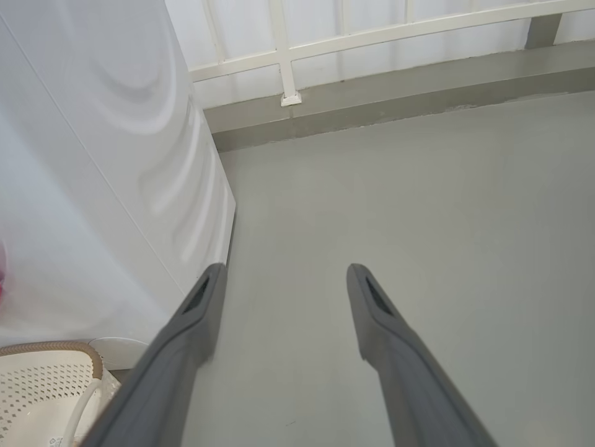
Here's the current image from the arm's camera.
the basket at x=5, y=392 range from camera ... 438 millimetres
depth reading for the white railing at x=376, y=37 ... 929 millimetres
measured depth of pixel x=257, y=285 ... 590 millimetres
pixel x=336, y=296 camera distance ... 540 millimetres
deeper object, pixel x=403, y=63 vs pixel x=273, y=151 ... pixel x=403, y=63
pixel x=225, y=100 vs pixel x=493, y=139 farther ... pixel x=225, y=100
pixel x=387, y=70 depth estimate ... 1110 millimetres
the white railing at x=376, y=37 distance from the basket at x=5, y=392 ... 1195 millimetres
